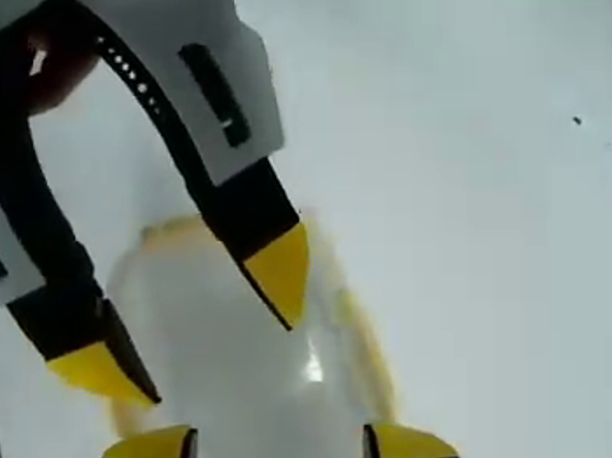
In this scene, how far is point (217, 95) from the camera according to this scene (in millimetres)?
81

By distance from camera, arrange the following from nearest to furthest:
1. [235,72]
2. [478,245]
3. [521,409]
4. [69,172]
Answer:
[235,72] → [521,409] → [478,245] → [69,172]

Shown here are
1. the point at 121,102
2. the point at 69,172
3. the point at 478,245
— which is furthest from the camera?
the point at 121,102

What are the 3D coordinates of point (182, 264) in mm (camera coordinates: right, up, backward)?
(-84, -24, -241)

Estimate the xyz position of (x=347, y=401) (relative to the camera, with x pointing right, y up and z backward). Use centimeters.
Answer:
(2.6, -10.0, -20.0)

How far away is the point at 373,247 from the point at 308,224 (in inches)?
1.82

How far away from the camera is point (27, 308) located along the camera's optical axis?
0.079m

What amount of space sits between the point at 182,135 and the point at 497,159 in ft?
0.890

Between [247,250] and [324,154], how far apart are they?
0.188m

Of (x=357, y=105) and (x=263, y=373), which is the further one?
(x=357, y=105)

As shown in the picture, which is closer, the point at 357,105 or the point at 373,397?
the point at 373,397

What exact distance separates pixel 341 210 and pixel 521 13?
439 millimetres

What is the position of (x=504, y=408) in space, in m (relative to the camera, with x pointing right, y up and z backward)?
(0.130, -0.111, -0.192)

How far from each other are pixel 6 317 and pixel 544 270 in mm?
425

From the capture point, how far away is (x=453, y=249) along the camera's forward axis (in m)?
0.241

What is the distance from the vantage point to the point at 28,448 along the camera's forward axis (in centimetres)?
18.0

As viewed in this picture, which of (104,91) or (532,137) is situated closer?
(532,137)

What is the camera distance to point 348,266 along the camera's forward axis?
0.238 m

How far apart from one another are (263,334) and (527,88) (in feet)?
1.152

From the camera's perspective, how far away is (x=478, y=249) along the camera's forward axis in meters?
0.241

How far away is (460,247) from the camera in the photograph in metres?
0.242

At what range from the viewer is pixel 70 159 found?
0.291 metres

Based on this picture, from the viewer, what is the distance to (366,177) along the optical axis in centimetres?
26.8
